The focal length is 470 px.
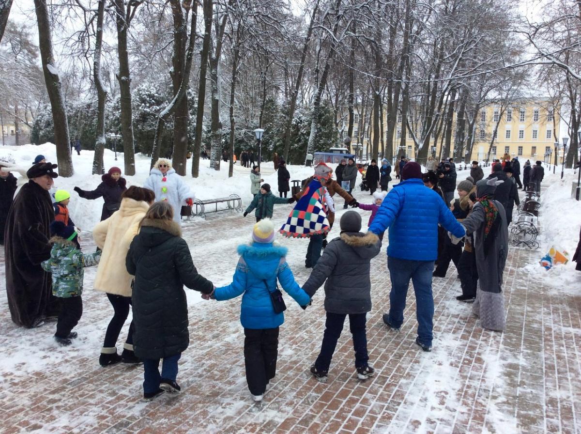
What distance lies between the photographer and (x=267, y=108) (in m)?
41.3

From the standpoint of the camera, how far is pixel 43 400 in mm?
3906

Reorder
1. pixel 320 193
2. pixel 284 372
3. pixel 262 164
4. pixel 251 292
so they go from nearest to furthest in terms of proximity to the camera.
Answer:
pixel 251 292
pixel 284 372
pixel 320 193
pixel 262 164

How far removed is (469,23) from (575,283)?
73.9ft

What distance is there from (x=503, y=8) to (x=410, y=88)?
7589 millimetres

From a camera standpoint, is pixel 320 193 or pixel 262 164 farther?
pixel 262 164

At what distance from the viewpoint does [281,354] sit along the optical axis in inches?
192

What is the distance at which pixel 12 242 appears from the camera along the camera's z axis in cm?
526

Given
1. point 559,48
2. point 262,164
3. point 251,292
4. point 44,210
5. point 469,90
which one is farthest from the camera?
point 262,164

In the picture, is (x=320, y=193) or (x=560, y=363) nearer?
(x=560, y=363)

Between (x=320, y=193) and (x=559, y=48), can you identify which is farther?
(x=559, y=48)

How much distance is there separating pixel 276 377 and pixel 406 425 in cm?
127

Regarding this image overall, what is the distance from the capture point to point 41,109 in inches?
1861

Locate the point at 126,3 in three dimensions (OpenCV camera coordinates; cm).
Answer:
(-642, -835, 1834)

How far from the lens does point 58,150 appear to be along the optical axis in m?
13.8

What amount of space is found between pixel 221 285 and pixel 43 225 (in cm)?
263

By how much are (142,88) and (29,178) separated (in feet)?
93.1

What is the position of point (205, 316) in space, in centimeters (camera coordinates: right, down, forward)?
(-108, 126, 597)

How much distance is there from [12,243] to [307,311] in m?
3.60

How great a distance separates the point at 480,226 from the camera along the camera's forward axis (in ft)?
18.4

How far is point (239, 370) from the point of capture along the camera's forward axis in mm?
4508

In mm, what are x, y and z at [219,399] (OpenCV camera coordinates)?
(-598, 1542, 3961)

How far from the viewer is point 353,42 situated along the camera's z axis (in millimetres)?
24000
